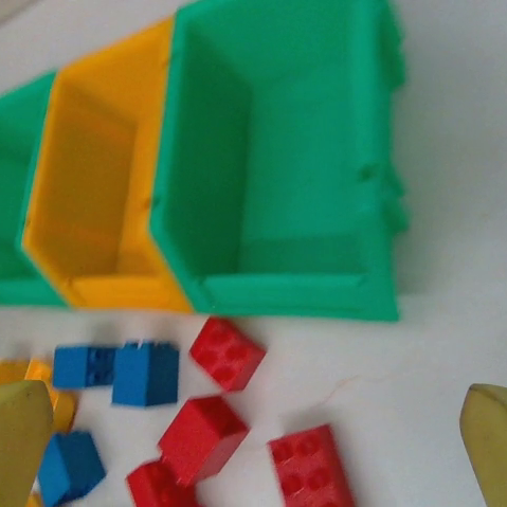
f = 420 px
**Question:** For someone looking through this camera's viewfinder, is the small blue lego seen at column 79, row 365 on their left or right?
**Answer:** Left

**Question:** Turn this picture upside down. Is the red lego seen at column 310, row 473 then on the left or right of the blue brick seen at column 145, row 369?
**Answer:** Left

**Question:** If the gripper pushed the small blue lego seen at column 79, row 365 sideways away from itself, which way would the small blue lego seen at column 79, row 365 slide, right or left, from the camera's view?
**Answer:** Left

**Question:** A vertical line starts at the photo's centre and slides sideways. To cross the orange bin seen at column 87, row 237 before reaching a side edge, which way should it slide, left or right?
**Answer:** Left

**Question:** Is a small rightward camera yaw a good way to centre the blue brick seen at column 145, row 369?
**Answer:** No

